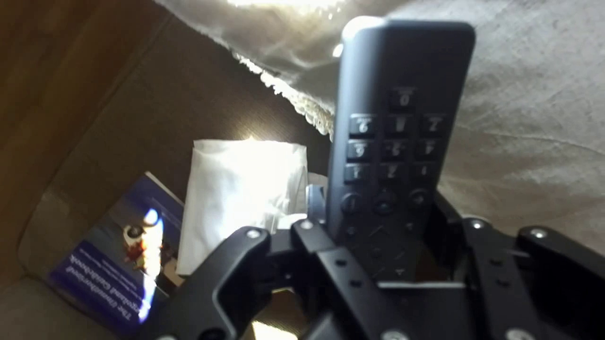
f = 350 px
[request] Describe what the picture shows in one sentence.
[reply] A black gripper is around a dark remote control with number buttons, with pale fabric, a white square item and a blue booklet behind it.
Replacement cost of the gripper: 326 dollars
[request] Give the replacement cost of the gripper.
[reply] 326 dollars
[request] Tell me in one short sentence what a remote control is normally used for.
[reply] It is used to operate a device such as a TV from a distance.
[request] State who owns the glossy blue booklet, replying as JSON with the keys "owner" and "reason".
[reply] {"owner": null, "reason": "can't tell who owns it from the photo"}
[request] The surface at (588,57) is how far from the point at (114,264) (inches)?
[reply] 23.1 inches.
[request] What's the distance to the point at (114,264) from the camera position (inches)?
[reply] 20.6 inches.
